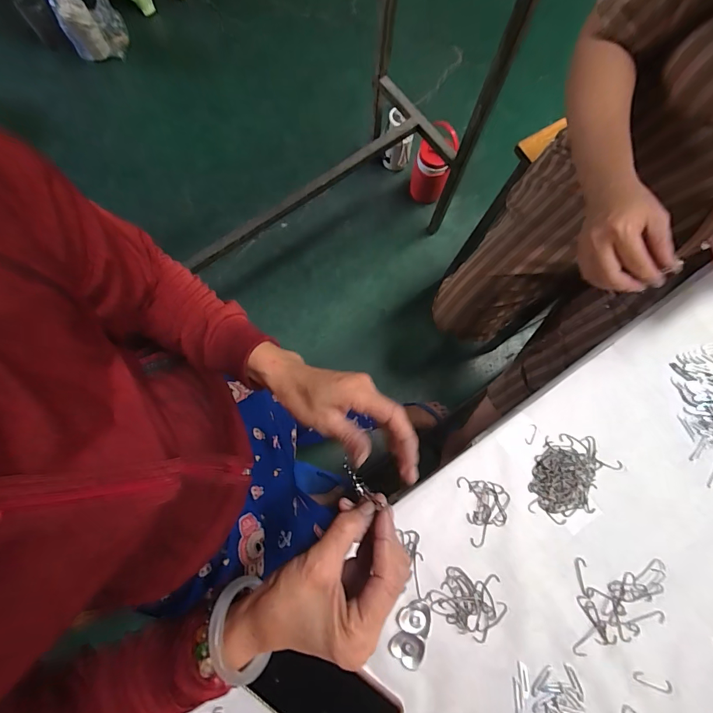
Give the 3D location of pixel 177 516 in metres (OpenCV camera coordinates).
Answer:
(-0.167, 0.149, 0.347)

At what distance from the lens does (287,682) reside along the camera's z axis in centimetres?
37.2

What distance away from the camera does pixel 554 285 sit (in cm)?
71.0

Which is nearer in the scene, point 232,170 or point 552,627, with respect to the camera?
point 552,627

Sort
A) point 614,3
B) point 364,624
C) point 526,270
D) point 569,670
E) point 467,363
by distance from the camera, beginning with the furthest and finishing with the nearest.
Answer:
point 467,363 > point 526,270 > point 614,3 > point 569,670 > point 364,624

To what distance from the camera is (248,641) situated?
0.774ft

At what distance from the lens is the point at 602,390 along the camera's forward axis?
1.506 ft

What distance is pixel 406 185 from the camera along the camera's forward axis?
1465 millimetres

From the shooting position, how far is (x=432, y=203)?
1442 millimetres

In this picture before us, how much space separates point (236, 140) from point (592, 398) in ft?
4.966

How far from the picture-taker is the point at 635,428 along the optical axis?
451 mm

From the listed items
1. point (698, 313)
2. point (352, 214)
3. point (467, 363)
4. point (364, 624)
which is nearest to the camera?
point (364, 624)

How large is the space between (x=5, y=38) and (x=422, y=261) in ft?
5.229

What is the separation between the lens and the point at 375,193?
147.1cm

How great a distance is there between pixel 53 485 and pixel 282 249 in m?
1.237

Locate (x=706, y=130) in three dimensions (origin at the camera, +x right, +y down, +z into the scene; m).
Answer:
(0.410, -0.265, 0.448)

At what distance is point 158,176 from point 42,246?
4.084 ft

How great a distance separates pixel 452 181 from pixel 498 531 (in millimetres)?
1085

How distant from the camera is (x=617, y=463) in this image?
440mm

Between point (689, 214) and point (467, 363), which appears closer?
point (689, 214)

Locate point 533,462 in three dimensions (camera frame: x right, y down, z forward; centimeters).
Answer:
(20.8, 12.4, 43.8)

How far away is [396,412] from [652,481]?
36.0 cm
